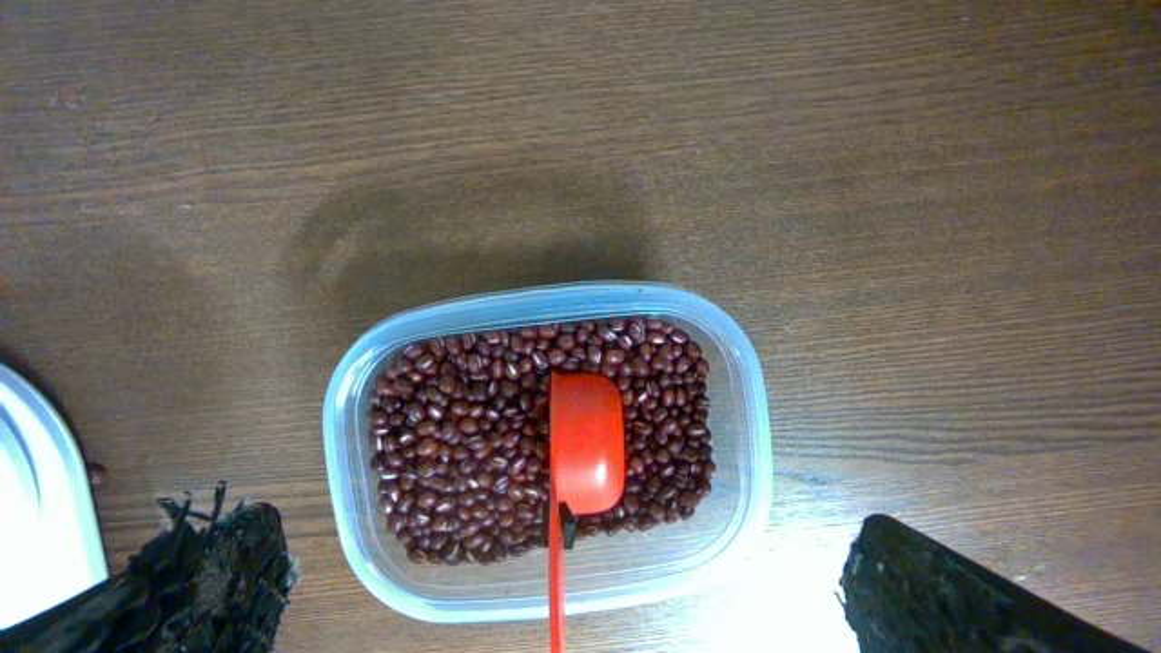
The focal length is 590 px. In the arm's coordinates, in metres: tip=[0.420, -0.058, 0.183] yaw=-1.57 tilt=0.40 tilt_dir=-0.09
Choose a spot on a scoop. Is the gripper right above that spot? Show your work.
Scoop: at (586, 427)
Going straight down, the gripper lands at: (563, 408)
Offset right in the image ≈ 0.009 m
Offset up in the image ≈ -0.007 m
Image right, in the arm's axes = (cos(yaw), sin(yaw)) = (cos(-1.57), sin(-1.57)) = (0.001, -1.000)
Image up, in the arm's axes = (-sin(yaw), cos(yaw)) = (1.000, 0.001)
Move = offset right · image right + offset up · image up = 0.009 · (0.001, -1.000) + (-0.007) · (1.000, 0.001) = (-0.007, -0.009) m
Goal = tip + move = (0.420, -0.058) + (-0.007, -0.009) = (0.413, -0.067) m
Length of the move = √((-0.007)² + (-0.009)²) = 0.011 m
Lined up (within 0.02 m)? 0.011 < 0.02, so yes
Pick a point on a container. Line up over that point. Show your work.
Container: at (630, 568)
Going straight down, the gripper lands at: (563, 408)
Offset right in the image ≈ 0.026 m
Offset up in the image ≈ -0.063 m
Image right, in the arm's axes = (cos(yaw), sin(yaw)) = (cos(-1.57), sin(-1.57)) = (0.001, -1.000)
Image up, in the arm's axes = (-sin(yaw), cos(yaw)) = (1.000, 0.001)
Move = offset right · image right + offset up · image up = 0.026 · (0.001, -1.000) + (-0.063) · (1.000, 0.001) = (-0.063, -0.026) m
Goal = tip + move = (0.420, -0.058) + (-0.063, -0.026) = (0.357, -0.084) m
Length of the move = √((-0.063)² + (-0.026)²) = 0.068 m
Lined up before moving (within 0.02 m)? 0.068 ≥ 0.02, so no
